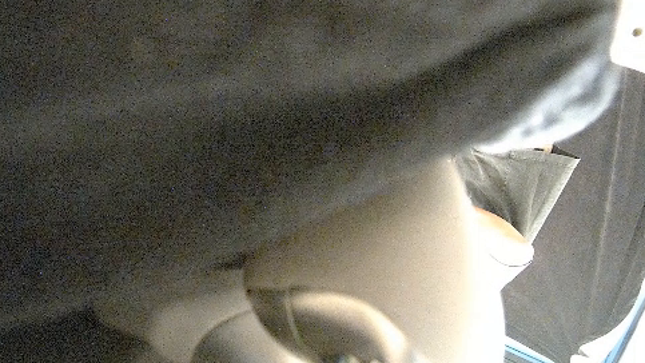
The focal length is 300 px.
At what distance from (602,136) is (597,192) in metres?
0.23

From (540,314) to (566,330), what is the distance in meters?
0.11

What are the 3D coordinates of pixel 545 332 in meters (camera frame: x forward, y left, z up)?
(1.717, -1.134, -0.724)

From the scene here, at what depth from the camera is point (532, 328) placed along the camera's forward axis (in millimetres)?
1747

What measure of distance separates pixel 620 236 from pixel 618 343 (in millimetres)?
484

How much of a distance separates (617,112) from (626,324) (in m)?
0.91

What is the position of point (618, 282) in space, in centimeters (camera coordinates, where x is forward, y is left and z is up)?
(152.8, -131.1, -41.6)

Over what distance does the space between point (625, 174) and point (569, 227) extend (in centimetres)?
29.0

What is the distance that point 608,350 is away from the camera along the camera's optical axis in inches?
62.58

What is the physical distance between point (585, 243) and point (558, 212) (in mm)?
163

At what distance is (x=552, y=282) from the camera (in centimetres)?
165.6

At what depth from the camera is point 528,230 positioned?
1357 millimetres

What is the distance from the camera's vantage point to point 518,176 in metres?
1.32

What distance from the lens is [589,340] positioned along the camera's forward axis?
5.348 feet

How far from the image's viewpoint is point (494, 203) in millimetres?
1428

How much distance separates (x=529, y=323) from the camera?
1.75 metres

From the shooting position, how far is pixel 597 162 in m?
1.46

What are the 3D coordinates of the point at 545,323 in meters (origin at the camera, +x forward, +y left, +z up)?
(1.709, -1.130, -0.676)
